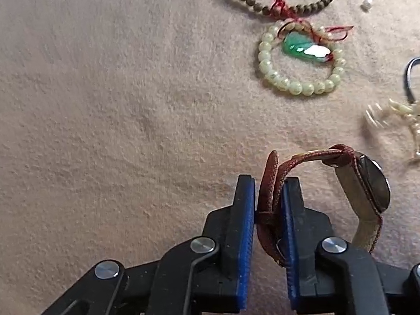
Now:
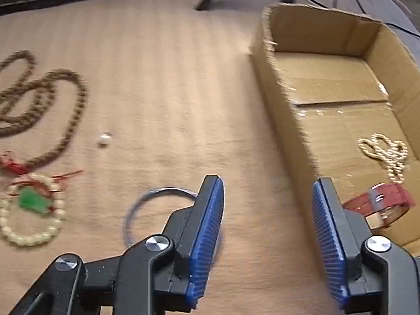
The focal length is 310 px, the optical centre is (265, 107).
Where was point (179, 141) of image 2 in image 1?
out of view
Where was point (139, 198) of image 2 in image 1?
[409, 61]
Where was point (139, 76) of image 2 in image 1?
out of view
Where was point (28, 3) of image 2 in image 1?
out of view
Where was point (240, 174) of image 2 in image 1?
out of view
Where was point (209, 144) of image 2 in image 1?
out of view
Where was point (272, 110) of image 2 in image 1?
out of view
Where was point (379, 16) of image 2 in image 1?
out of view
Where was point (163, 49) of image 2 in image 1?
out of view
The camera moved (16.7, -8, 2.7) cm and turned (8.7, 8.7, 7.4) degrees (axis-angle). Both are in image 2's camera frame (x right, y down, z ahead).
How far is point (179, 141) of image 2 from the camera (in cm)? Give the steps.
Same point in image 1: out of view, so can't triangulate
Depth ≈ 25.0 cm
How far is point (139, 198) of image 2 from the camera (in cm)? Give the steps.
Same point in image 1: (409, 61)
Lens distortion: too large to triangulate
Depth ≈ 21.0 cm
